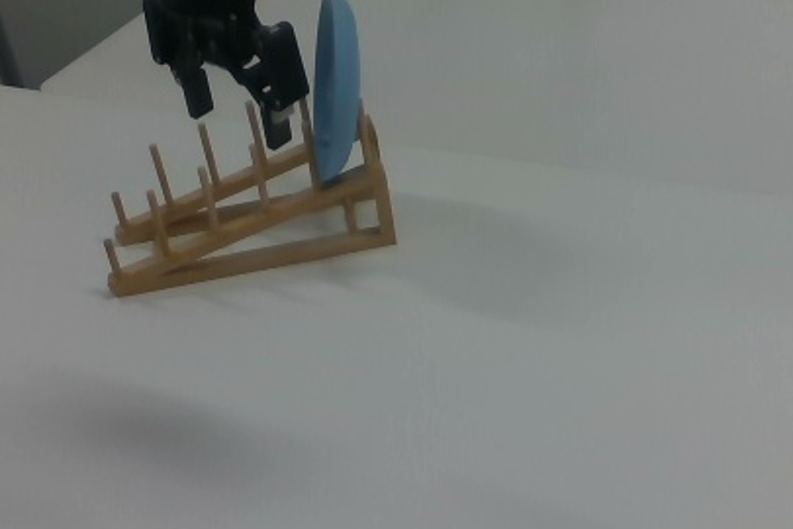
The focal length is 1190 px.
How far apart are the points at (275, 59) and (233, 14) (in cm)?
4.4
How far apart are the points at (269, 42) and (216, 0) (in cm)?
4.7
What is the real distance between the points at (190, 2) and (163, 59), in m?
0.11
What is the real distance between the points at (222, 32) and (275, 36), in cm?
4.9
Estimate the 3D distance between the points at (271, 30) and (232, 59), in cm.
4.4
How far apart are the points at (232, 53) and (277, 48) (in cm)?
4.4
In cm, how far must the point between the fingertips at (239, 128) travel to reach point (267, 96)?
7.3
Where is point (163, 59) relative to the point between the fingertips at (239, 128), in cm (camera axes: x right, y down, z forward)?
-6.1, -5.5, 0.1
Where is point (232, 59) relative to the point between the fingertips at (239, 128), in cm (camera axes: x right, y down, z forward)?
0.4, -4.6, -7.0
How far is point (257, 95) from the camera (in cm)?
88.2
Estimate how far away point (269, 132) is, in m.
0.90
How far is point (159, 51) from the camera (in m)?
0.94
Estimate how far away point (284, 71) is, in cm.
85.9
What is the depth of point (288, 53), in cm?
86.0
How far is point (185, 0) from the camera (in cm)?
84.2
